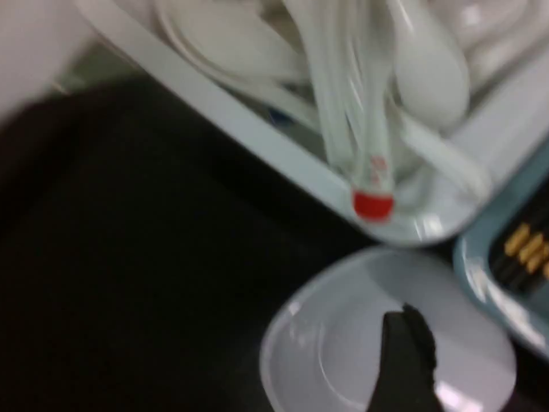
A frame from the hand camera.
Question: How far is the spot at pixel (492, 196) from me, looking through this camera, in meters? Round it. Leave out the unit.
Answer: 0.24

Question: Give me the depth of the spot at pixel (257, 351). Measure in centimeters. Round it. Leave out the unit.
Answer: 30

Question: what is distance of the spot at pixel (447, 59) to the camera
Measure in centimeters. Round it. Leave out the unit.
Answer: 26

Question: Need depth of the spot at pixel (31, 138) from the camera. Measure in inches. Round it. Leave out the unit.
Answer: 13

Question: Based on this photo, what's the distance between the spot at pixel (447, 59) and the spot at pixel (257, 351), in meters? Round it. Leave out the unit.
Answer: 0.19

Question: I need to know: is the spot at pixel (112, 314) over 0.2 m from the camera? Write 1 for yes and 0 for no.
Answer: 1

